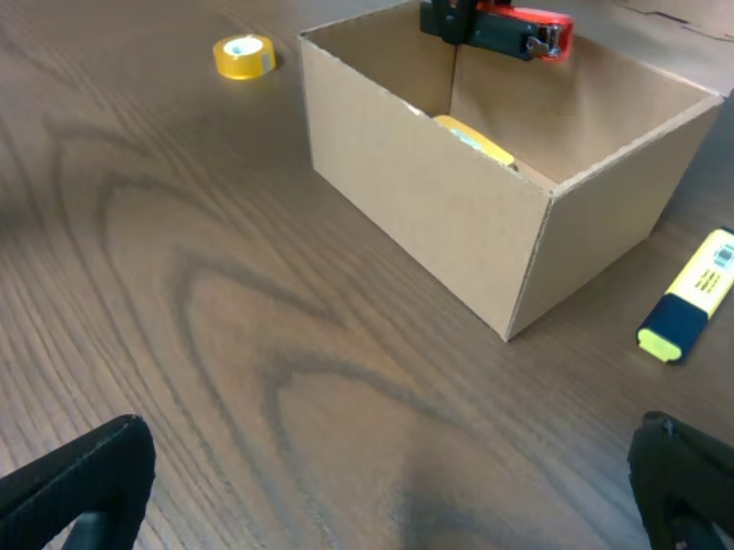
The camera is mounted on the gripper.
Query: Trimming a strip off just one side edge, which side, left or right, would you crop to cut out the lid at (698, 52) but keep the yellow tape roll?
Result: Right
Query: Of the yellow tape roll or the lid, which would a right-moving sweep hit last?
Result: The lid
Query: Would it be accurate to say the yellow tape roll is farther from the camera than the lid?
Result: Yes
